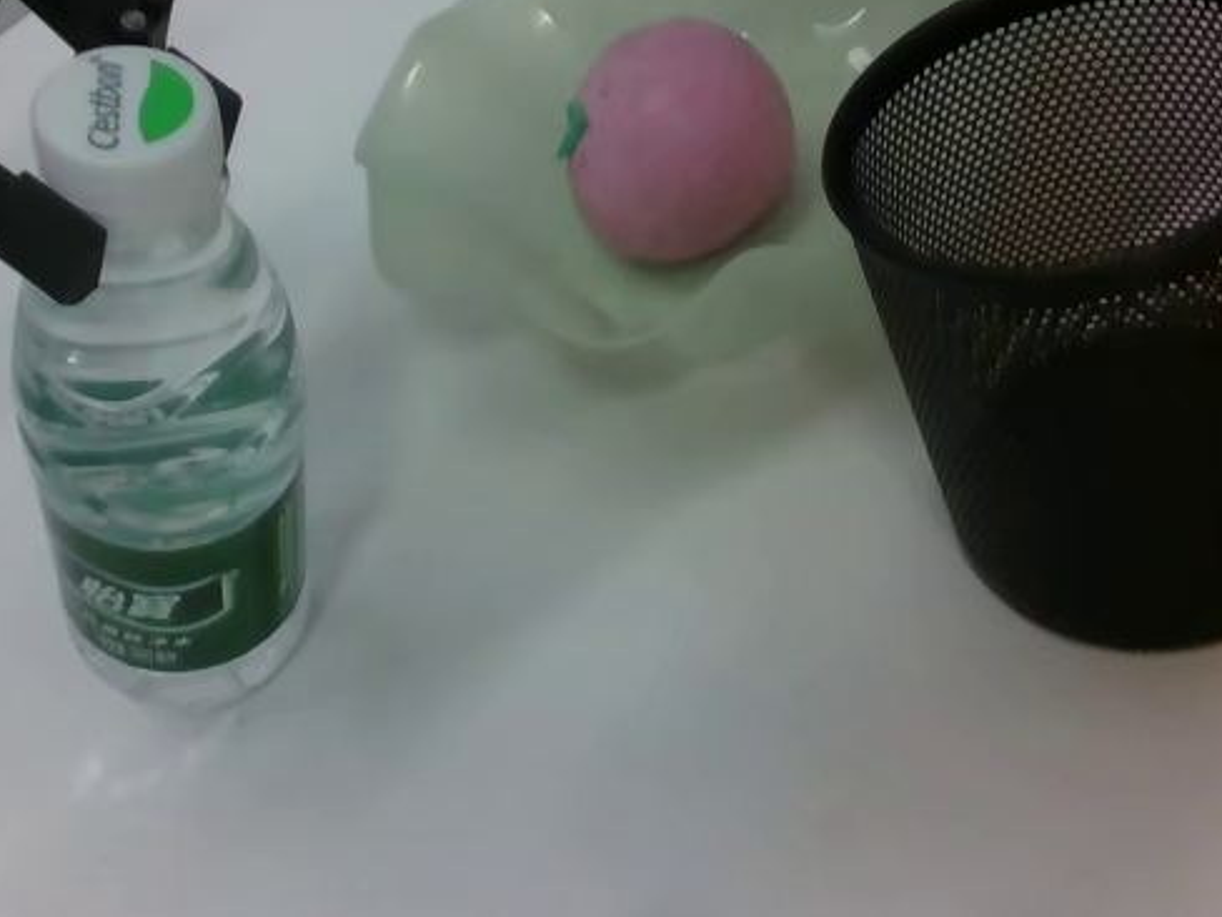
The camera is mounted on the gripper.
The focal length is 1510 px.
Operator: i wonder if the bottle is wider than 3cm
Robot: Yes.
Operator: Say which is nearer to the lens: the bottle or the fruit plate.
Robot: The nearer one is the bottle.
